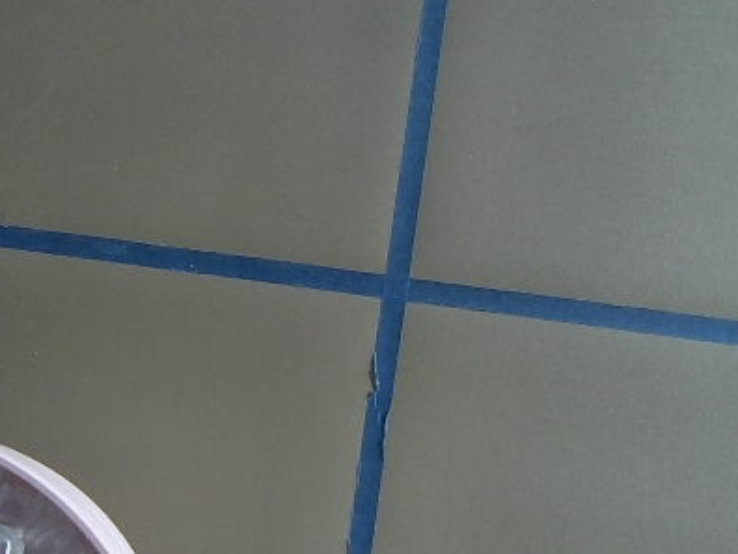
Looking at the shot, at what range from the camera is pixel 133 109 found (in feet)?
1.220

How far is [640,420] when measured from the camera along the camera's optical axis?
0.364 m

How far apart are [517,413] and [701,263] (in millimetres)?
98

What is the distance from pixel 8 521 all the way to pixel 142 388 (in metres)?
0.078

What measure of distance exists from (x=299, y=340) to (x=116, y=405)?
83 millimetres

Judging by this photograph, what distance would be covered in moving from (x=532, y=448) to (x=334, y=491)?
0.276 feet

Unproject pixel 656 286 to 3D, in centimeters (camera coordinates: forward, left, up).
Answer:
(36.8, -11.9, -0.4)

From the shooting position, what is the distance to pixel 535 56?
0.374m

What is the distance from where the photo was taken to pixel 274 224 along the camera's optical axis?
1.209 feet

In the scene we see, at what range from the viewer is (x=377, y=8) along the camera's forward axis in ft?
1.232

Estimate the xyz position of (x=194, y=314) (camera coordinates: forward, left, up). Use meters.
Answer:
(0.365, 0.075, -0.016)

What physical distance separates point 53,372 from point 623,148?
0.855 feet

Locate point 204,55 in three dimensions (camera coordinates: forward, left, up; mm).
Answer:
(374, 72, 97)

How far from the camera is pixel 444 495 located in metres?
0.361

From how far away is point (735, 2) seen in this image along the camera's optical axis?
0.376 metres

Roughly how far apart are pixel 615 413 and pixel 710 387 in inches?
1.58

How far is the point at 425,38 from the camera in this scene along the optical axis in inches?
14.75

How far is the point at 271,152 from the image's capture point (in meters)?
0.371
